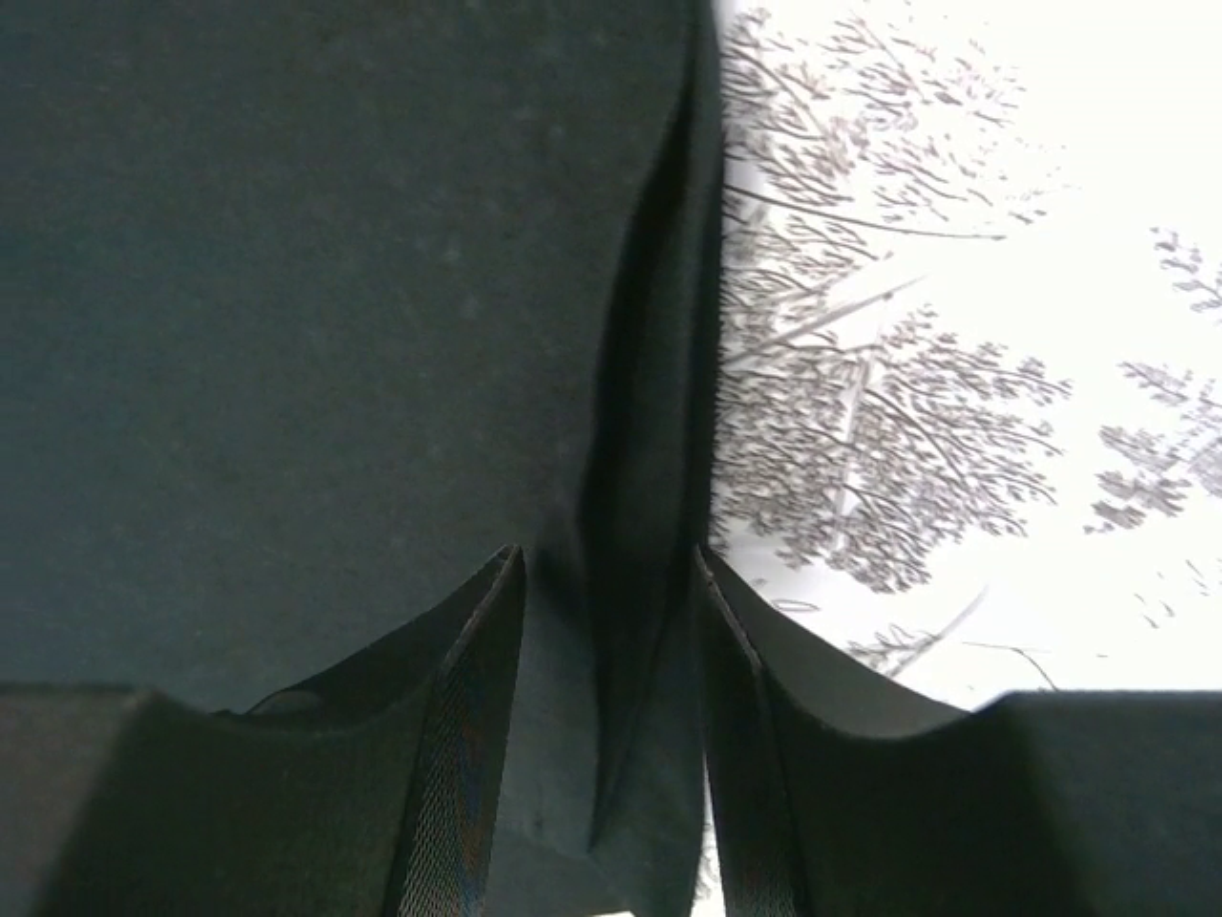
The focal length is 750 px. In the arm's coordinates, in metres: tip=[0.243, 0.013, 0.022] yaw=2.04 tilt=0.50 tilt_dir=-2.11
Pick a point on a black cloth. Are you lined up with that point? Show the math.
Black cloth: at (363, 266)
Where the gripper would land: (620, 535)
Error right in the image ~ -0.053 m
Error up in the image ~ 0.053 m
Image right, in the arm's axes = (cos(yaw), sin(yaw)) = (cos(2.04), sin(2.04)) = (-0.452, 0.892)
Image up, in the arm's axes = (-sin(yaw), cos(yaw)) = (-0.892, -0.452)
Move = error right * image right + error up * image up = -0.053 * (-0.452, 0.892) + 0.053 * (-0.892, -0.452) = (-0.023, -0.071) m
New position = tip + move = (0.243, 0.013) + (-0.023, -0.071) = (0.220, -0.058) m
Distance to move = sqrt((-0.023)**2 + (-0.071)**2) = 0.075 m
Lined up (within 0.02 m)? 0.075 >= 0.02, so no
